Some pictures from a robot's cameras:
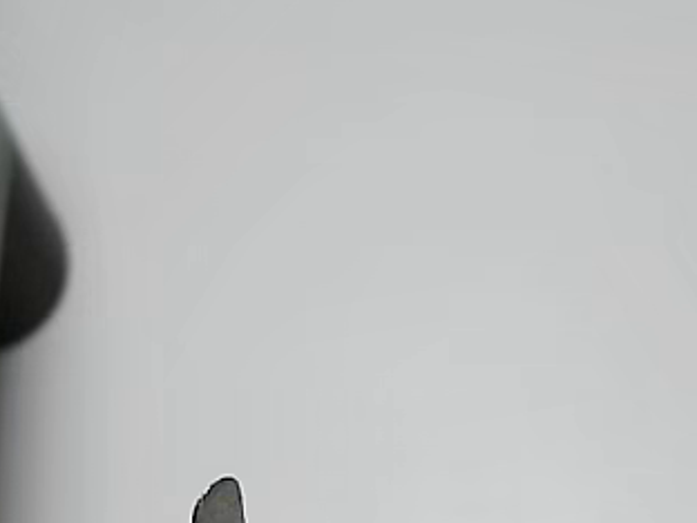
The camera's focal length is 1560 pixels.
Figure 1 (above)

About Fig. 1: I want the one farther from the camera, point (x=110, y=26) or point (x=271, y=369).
Point (x=110, y=26)
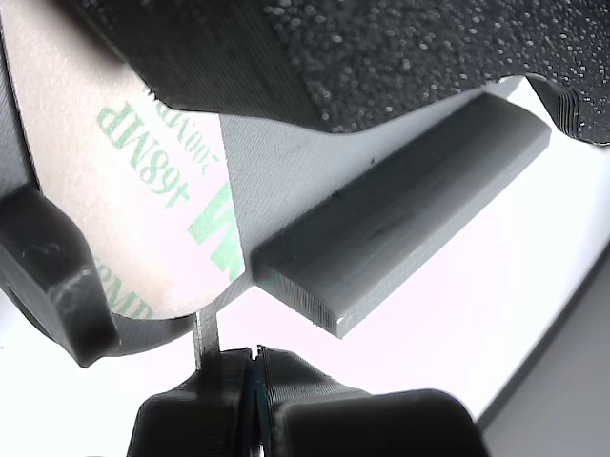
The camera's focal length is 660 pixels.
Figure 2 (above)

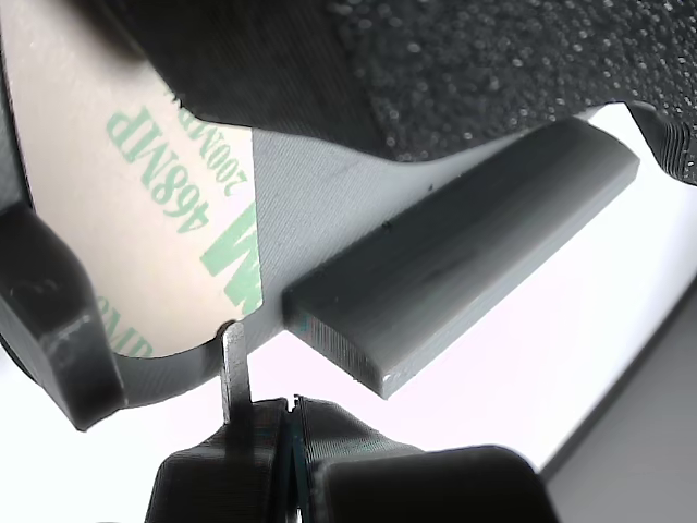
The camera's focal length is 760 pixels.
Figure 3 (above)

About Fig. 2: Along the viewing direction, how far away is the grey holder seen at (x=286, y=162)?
11.5 centimetres
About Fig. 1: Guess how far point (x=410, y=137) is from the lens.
31.8 centimetres
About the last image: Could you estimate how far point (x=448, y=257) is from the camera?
12.3 centimetres
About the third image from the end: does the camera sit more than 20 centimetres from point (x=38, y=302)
Yes
